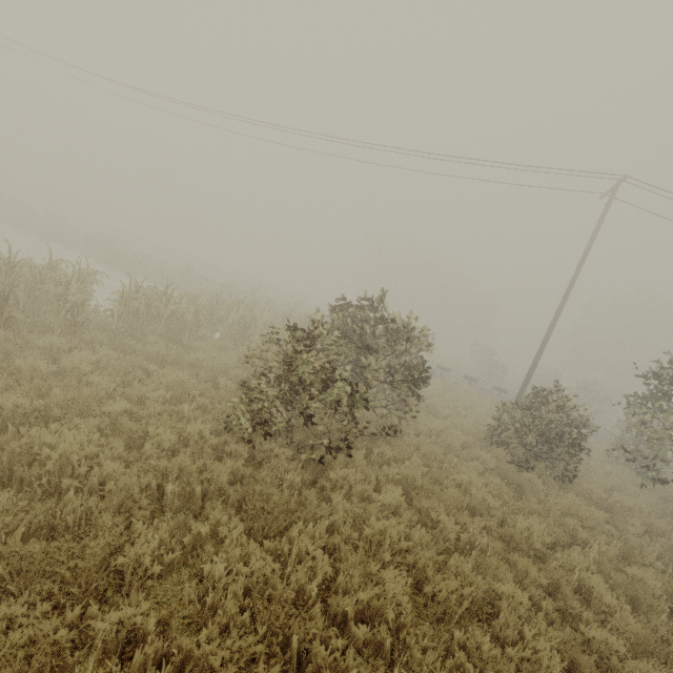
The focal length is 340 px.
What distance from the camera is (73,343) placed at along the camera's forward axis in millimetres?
7848

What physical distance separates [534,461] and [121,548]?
11473 mm

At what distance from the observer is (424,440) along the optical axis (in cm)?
970

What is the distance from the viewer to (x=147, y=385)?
7.60 metres

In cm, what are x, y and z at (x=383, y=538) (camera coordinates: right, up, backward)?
(67, -289, -480)

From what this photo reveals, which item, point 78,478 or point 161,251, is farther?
point 161,251

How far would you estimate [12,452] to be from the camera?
4.18m

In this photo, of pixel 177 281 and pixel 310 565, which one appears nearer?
pixel 310 565

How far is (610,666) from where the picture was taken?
4316 mm

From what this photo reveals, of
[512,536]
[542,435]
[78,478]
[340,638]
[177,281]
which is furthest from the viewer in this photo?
[177,281]

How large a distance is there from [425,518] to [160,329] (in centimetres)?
912

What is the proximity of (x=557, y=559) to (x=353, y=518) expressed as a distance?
14.2 ft

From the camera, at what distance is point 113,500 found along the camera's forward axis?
13.1 feet

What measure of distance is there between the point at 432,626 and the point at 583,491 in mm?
7806

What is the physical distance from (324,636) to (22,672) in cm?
242

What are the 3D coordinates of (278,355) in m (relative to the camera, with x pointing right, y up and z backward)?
(-1.18, -0.39, -6.79)

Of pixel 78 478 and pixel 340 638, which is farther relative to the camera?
pixel 78 478

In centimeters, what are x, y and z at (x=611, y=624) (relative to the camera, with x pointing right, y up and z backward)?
(392, -410, -480)

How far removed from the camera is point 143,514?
13.4 ft

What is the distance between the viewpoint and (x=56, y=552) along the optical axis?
3.21 metres

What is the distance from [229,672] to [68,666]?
1.26 meters

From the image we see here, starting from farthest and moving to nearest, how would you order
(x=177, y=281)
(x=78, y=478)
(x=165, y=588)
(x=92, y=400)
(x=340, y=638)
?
(x=177, y=281)
(x=92, y=400)
(x=78, y=478)
(x=165, y=588)
(x=340, y=638)
